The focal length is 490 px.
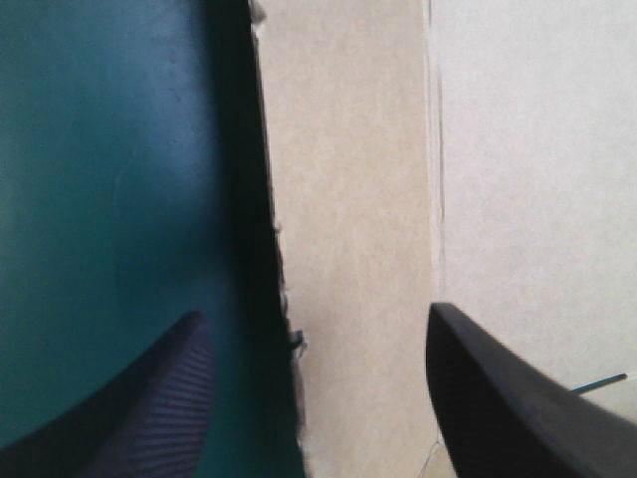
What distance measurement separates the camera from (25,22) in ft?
0.51

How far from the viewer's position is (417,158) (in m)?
0.20

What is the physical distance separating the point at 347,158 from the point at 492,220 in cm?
10.0

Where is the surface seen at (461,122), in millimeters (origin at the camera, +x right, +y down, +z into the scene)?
(63, -39, 212)

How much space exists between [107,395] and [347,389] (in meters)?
0.09

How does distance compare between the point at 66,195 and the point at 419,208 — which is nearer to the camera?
the point at 66,195

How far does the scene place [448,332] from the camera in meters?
0.10

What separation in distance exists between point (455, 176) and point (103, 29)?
148mm

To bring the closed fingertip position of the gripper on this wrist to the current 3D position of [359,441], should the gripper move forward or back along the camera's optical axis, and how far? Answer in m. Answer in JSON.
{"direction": "forward", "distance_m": 0.046}

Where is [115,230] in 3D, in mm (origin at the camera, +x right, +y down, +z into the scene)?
(-70, 6, 174)

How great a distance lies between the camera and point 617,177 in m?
0.24

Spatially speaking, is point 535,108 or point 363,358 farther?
point 535,108

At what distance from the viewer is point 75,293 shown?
0.566 feet

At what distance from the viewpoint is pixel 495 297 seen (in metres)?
0.23

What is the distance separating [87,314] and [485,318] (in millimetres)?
172

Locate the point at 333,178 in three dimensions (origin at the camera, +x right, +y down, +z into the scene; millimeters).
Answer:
(6, -11, 151)

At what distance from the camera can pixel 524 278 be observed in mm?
237

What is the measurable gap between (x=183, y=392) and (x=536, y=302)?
199 mm

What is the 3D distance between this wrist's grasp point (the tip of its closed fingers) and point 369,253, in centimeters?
5.5

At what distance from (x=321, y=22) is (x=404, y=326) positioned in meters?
0.12

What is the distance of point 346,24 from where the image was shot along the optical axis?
15.8cm

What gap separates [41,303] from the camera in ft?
0.56

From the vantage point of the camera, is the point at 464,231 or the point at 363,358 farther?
the point at 464,231

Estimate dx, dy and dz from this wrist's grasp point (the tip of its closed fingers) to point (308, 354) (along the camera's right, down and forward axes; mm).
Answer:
(-3, 9, 22)

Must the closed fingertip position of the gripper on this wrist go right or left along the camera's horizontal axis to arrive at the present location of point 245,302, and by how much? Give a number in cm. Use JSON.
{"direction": "left", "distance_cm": 2.9}
